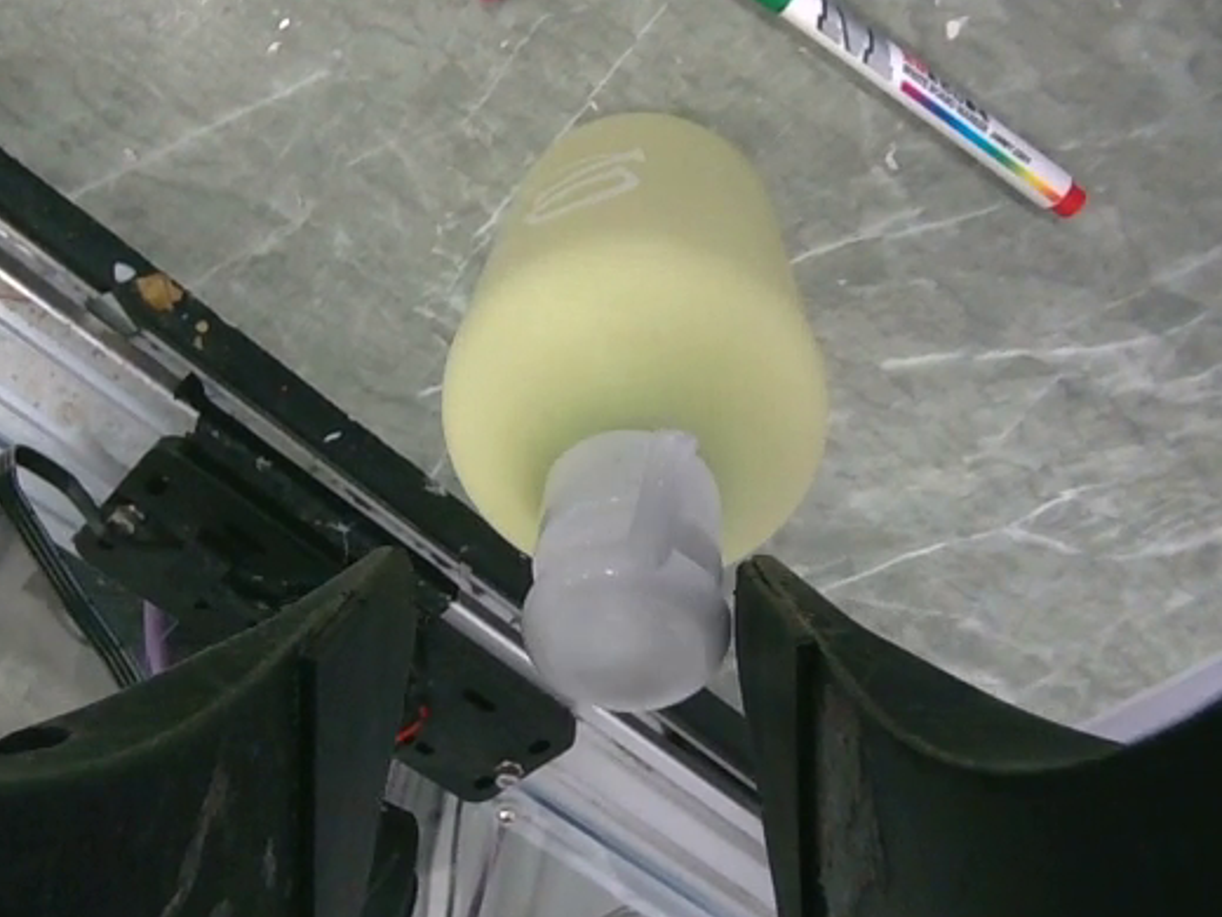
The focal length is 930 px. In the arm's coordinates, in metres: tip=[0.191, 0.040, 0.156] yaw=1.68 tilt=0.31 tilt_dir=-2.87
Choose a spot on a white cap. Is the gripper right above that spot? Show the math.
White cap: at (626, 610)
Going straight down, the gripper lands at: (590, 556)
Error right in the image ≈ 0.007 m
Error up in the image ≈ 0.005 m (measured in the arm's xy plane; from this camera angle, the point appears below the landing spot)
Image right, in the arm's axes = (cos(yaw), sin(yaw)) = (cos(1.68), sin(1.68)) = (-0.109, 0.994)
Image up, in the arm's axes = (-sin(yaw), cos(yaw)) = (-0.994, -0.109)
Move = error right × image right + error up × image up = 0.007 × (-0.109, 0.994) + 0.005 × (-0.994, -0.109) = (-0.006, 0.006) m
New position = tip + move = (0.191, 0.040) + (-0.006, 0.006) = (0.185, 0.046) m
Length of the move = √((-0.006)² + 0.006²) = 0.008 m
Lined up (within 0.02 m)? 0.008 < 0.02, so yes
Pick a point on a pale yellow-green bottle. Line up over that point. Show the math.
Pale yellow-green bottle: at (635, 389)
Going straight down, the gripper lands at: (590, 556)
Error right in the image ≈ 0.007 m
Error up in the image ≈ 0.017 m
Image right, in the arm's axes = (cos(yaw), sin(yaw)) = (cos(1.68), sin(1.68)) = (-0.109, 0.994)
Image up, in the arm's axes = (-sin(yaw), cos(yaw)) = (-0.994, -0.109)
Move = error right × image right + error up × image up = 0.007 × (-0.109, 0.994) + 0.017 × (-0.994, -0.109) = (-0.018, 0.005) m
New position = tip + move = (0.191, 0.040) + (-0.018, 0.005) = (0.173, 0.045) m
Length of the move = √((-0.018)² + 0.005²) = 0.019 m
Lined up already (within 0.02 m)? 0.019 < 0.02, so yes
